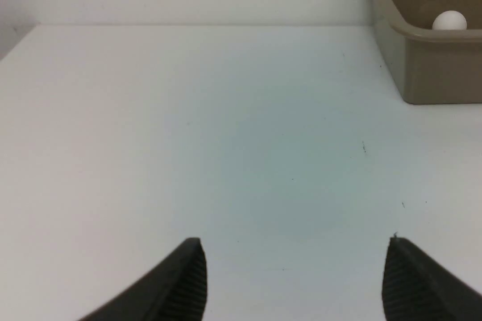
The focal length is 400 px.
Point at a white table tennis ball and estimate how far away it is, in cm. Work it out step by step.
Position in the image: (451, 20)
Endpoints: (435, 20), (465, 20)
Span in pixels = 465 - 435 = 30 px
Real span ≈ 3.5 cm
Depth = focal length * real span / span in pixels = 400 * 3.5 / 30 = 46.7 cm
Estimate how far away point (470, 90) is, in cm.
40.0
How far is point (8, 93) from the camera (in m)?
0.43
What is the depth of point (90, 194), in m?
0.33
